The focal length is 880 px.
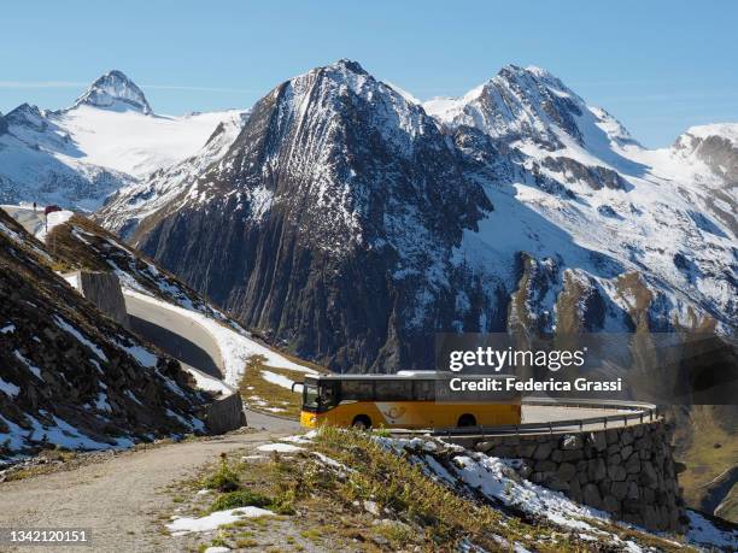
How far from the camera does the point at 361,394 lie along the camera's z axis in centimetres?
4334

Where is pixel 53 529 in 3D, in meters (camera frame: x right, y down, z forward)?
(-5.98, 4.80, 16.66)

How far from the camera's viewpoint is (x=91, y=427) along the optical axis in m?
32.7

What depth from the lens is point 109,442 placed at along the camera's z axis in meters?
31.8

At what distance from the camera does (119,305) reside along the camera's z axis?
75500 millimetres

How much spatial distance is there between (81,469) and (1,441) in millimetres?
4439

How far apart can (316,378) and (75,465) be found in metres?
19.3

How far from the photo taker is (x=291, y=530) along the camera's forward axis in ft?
56.7

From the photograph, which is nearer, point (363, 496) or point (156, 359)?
point (363, 496)

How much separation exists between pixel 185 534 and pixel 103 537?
1.49m

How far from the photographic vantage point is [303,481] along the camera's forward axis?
68.2 ft

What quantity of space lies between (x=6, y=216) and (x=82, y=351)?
156 feet

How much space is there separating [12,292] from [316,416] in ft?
49.2

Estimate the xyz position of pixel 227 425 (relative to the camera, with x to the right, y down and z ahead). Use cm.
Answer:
(-768, 810, 4762)

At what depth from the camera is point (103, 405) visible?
117 feet

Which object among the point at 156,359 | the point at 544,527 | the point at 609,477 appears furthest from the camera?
the point at 156,359

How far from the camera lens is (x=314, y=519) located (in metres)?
18.3

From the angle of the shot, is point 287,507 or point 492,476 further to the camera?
point 492,476

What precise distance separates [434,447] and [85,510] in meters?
14.7

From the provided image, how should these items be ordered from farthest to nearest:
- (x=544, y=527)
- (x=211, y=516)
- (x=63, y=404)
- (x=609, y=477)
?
(x=609, y=477) > (x=63, y=404) > (x=544, y=527) > (x=211, y=516)

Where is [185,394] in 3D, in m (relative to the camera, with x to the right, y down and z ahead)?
(-9.61, 6.18, 45.94)

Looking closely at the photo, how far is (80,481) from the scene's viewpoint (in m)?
22.0

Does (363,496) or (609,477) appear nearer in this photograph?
(363,496)
